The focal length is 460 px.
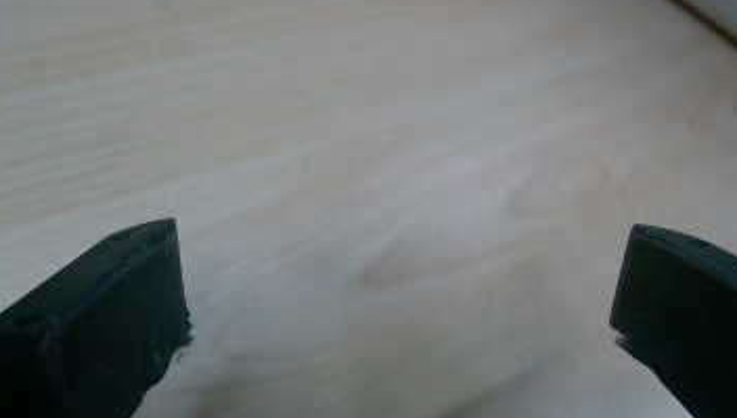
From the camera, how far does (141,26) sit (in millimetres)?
177

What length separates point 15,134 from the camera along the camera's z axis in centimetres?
13.9

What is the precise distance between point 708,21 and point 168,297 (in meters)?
0.285

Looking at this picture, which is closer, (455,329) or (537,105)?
(455,329)

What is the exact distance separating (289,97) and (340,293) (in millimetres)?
79

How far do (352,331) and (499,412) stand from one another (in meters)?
0.042

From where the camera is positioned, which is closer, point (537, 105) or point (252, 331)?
point (252, 331)

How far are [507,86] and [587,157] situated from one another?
0.140 feet

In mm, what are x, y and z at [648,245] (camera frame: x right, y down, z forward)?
(51, 7, 84)

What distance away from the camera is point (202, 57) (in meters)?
0.171

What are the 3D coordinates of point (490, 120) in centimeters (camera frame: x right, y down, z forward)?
(4.6, -3.3, 17.4)

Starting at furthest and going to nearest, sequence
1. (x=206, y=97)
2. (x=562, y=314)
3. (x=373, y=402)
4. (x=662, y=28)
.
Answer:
(x=662, y=28)
(x=206, y=97)
(x=562, y=314)
(x=373, y=402)

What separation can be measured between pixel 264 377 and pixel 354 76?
117 millimetres

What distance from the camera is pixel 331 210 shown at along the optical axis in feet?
0.459

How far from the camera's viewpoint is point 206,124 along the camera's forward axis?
153 millimetres

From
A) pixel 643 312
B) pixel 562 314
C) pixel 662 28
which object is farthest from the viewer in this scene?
pixel 662 28

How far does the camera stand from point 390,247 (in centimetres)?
13.5

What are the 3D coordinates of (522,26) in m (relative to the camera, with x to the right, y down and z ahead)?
(0.071, -0.084, 0.214)

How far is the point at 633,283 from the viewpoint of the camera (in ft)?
0.288

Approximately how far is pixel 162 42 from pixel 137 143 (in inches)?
2.02

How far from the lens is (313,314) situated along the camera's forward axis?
4.73 inches

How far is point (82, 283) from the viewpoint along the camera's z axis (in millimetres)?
64

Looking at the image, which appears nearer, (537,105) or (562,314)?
(562,314)
